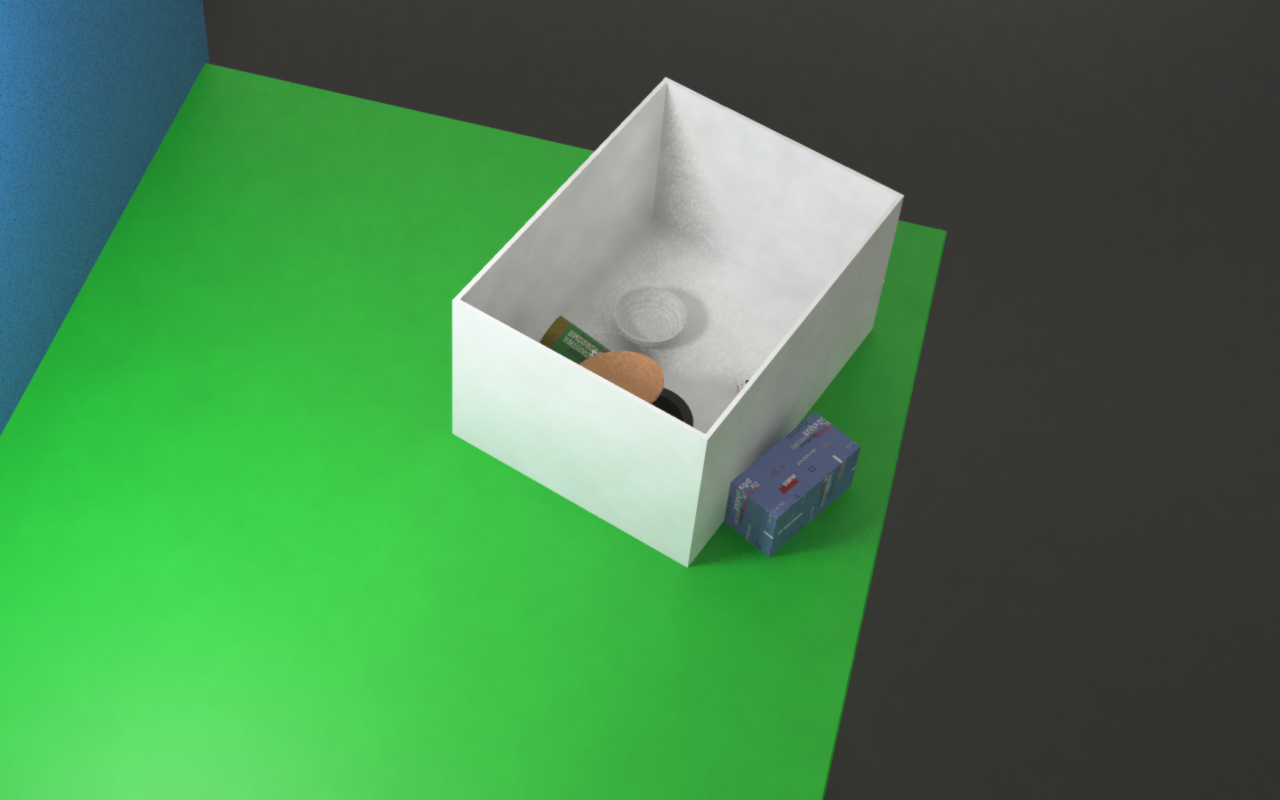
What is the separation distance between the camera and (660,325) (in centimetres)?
246.1

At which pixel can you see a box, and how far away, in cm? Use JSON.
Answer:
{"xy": [791, 484], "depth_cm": 225.5}

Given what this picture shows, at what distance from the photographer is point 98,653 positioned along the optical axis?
215.8 centimetres

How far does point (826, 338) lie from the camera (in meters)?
2.320

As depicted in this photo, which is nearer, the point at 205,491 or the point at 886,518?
the point at 205,491

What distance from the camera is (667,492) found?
2196mm

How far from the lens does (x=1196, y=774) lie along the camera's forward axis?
291.9 centimetres

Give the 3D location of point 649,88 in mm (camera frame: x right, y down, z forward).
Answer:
(16, -522, 3659)

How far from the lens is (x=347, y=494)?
2.297 m

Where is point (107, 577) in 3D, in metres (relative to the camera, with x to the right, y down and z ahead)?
(-0.539, 0.180, 2.213)

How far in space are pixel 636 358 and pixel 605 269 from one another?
0.247m

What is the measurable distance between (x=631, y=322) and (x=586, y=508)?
26.0 centimetres

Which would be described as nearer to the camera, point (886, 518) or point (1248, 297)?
point (886, 518)

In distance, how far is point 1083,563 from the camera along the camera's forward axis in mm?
3120

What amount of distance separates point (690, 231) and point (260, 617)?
70.0 centimetres

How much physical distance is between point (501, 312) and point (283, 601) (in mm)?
376

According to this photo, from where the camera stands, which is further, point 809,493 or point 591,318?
point 591,318

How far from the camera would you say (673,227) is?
2560 mm
